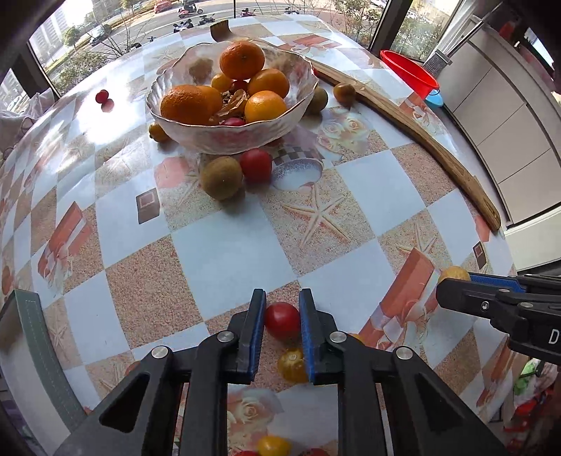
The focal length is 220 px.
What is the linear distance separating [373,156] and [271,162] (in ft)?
0.308

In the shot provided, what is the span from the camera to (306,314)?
0.315 ft

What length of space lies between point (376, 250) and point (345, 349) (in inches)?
3.73

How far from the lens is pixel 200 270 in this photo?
0.133 meters

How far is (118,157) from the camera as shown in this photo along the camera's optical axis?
149mm

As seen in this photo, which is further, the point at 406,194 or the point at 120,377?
the point at 406,194

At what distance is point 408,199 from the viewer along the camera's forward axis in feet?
0.530

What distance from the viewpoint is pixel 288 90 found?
0.152 meters

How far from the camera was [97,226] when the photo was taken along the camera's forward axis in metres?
0.132

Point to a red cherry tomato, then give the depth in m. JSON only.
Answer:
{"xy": [282, 321], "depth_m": 0.113}

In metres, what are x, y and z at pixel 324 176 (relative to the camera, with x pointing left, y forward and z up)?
(-0.032, 0.159, 0.049)

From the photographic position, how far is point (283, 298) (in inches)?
5.26

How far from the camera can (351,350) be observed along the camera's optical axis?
0.070 metres

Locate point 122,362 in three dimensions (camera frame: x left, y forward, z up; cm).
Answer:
(11.9, 10.9, -9.1)

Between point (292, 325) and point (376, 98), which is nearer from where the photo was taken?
point (292, 325)

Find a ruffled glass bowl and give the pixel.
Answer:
[231,135]

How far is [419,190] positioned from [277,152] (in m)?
0.131

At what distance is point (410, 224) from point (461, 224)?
74 millimetres

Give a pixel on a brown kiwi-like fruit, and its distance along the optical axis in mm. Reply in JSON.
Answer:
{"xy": [220, 177], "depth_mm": 126}
